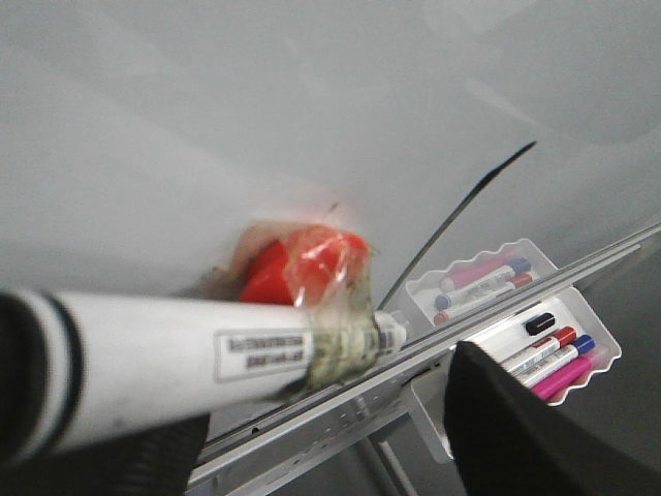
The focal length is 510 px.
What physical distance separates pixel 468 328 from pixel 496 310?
0.084 feet

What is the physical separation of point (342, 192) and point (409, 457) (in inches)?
1.98

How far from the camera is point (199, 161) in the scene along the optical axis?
7.1 cm

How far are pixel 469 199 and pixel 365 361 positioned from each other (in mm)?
64

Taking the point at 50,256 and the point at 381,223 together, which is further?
the point at 381,223

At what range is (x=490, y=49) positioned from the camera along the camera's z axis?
8.7 cm

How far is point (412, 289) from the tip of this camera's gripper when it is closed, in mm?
87

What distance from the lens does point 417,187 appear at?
119mm

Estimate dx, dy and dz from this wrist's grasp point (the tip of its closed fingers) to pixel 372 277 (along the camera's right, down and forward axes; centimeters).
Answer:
(1.3, -1.8, 4.1)

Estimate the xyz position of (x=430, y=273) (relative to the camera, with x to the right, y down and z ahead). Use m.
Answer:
(0.037, 0.017, 0.190)

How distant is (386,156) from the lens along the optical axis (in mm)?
100

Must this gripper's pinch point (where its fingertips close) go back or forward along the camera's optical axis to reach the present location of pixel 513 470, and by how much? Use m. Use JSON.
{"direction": "back", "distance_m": 0.026}

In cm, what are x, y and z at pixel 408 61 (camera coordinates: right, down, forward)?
(1.2, -2.6, 7.9)

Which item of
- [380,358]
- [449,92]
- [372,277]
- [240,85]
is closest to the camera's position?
[240,85]

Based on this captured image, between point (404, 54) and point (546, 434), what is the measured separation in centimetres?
6.6

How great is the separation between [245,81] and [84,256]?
35mm

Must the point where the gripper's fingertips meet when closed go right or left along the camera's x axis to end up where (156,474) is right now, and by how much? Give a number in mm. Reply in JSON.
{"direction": "left", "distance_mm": 23}

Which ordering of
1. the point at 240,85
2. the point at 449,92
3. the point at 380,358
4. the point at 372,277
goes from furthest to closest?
the point at 372,277 > the point at 380,358 > the point at 449,92 > the point at 240,85

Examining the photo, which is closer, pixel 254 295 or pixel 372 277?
pixel 254 295

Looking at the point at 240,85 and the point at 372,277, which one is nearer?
the point at 240,85

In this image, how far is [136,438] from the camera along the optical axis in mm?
66

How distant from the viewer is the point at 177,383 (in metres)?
0.06

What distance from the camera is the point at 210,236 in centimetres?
8.8

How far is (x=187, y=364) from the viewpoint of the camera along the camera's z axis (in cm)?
5.9

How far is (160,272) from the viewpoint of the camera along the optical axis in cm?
8.9

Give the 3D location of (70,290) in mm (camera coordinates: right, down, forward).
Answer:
(-41, 10, 80)
